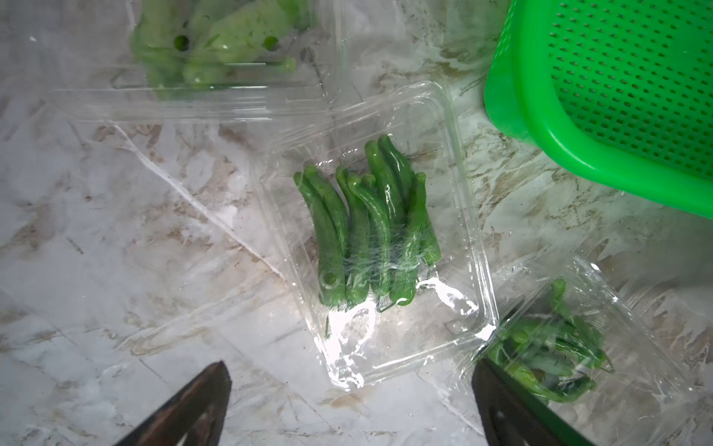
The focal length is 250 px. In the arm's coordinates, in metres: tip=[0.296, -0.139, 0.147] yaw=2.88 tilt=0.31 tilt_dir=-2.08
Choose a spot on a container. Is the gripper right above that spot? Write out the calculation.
Container: pixel (372, 344)
Where the gripper would land: (342, 278)
Error right in the image: about 0.029 m
Error up in the image: about -0.079 m
Image right, in the arm's axes = (cos(yaw), sin(yaw)) = (cos(2.88), sin(2.88)) = (-0.966, 0.259)
Image up, in the arm's axes = (-sin(yaw), cos(yaw)) = (-0.259, -0.966)
Move = error right * image right + error up * image up = 0.029 * (-0.966, 0.259) + (-0.079) * (-0.259, -0.966) = (-0.008, 0.084) m
Goal = tip + move = (0.296, -0.139) + (-0.008, 0.084) = (0.288, -0.055) m
Distance to move = sqrt((-0.008)^2 + 0.084^2) = 0.084 m
Lined up (within 0.02 m)? 0.084 >= 0.02, so no
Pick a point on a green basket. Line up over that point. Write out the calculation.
Green basket: pixel (600, 86)
Where the gripper would land: (342, 278)
Error right in the image: about 0.218 m
Error up in the image: about 0.142 m
Image right, in the arm's axes = (cos(yaw), sin(yaw)) = (cos(2.88), sin(2.88)) = (-0.966, 0.259)
Image up, in the arm's axes = (-sin(yaw), cos(yaw)) = (-0.259, -0.966)
Move = error right * image right + error up * image up = 0.218 * (-0.966, 0.259) + 0.142 * (-0.259, -0.966) = (-0.247, -0.081) m
Goal = tip + move = (0.296, -0.139) + (-0.247, -0.081) = (0.049, -0.220) m
Distance to move = sqrt((-0.247)^2 + (-0.081)^2) = 0.260 m
Lined up already (within 0.02 m)? 0.260 >= 0.02, so no
